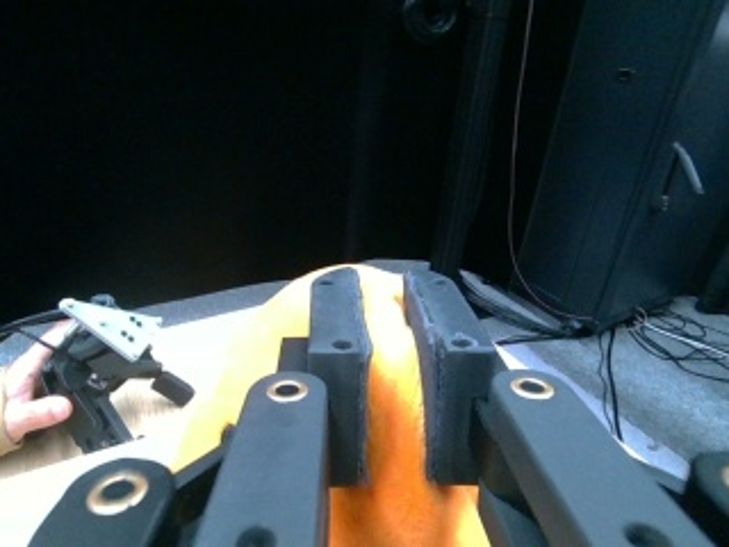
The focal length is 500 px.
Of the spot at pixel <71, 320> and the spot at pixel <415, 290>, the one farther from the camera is the spot at pixel <71, 320>.
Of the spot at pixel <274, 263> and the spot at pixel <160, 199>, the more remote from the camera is the spot at pixel <274, 263>.
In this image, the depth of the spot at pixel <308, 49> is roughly 1.3 m.
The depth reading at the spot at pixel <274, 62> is 1.3 m.
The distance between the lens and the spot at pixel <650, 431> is 1.4 m.
